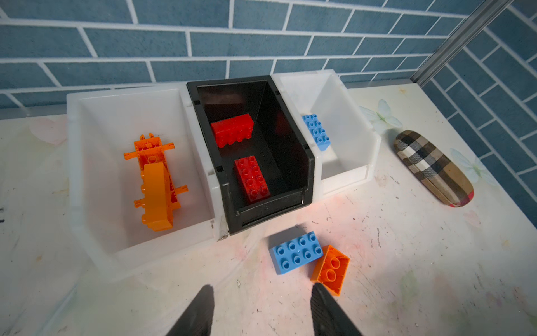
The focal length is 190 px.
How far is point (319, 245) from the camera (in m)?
0.249
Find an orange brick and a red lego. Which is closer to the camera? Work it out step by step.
Orange brick: at (331, 267), depth ≈ 23.9 cm
Red lego: at (247, 167), depth ≈ 27.2 cm
Depths: 23.9 < 27.2
Closer to the camera: orange brick
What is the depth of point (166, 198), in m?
0.196
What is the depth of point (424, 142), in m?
0.359
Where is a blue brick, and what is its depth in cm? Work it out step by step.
Location: (297, 252)
Edge pixels: (273, 262), (318, 244)
Size in the image = √((318 − 273)² + (262 − 244)²) = 48 px
True size ≈ 6.5 cm
Depth = focal length × true size ÷ size in the image = 190 × 6.5 ÷ 48 = 25.7 cm
